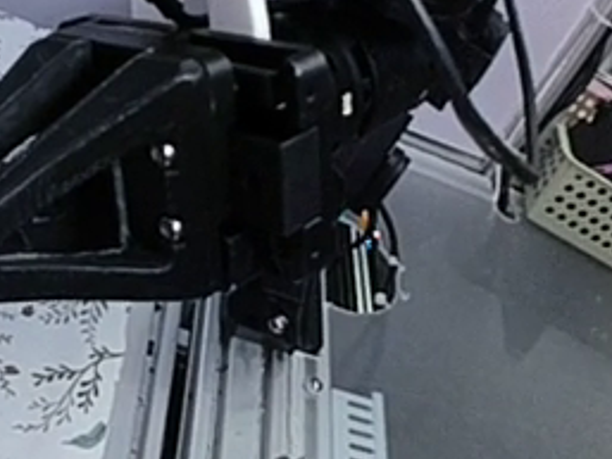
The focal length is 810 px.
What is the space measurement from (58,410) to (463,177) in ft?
1.620

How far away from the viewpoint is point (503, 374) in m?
0.612

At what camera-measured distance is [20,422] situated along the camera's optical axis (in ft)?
1.298

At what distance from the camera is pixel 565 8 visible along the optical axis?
0.707 metres

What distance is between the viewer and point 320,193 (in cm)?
21.8

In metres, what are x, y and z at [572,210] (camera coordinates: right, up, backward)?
(0.261, 0.012, -0.771)

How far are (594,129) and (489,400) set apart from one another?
362 mm

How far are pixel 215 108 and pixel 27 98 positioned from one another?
2.03 inches

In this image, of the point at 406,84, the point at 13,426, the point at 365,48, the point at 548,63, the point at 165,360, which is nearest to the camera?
the point at 365,48

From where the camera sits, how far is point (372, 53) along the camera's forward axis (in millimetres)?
261

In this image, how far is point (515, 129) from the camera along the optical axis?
2.571 ft

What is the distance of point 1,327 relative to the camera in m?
0.430

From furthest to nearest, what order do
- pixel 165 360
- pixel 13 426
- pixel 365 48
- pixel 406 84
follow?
pixel 165 360 > pixel 13 426 > pixel 406 84 > pixel 365 48

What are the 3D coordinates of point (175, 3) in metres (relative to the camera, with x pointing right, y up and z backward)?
(-0.036, 0.063, -0.219)

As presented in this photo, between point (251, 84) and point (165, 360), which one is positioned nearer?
point (251, 84)

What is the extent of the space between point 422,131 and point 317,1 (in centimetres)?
55.5

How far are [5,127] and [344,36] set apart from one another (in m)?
0.111

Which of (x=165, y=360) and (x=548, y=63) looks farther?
(x=548, y=63)

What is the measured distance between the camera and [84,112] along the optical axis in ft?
0.615

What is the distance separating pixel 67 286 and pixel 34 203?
2.5 centimetres

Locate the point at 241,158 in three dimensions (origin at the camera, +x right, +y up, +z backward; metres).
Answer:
(-0.017, 0.019, -0.210)

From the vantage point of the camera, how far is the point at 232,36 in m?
0.215

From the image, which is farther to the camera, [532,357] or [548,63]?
[548,63]
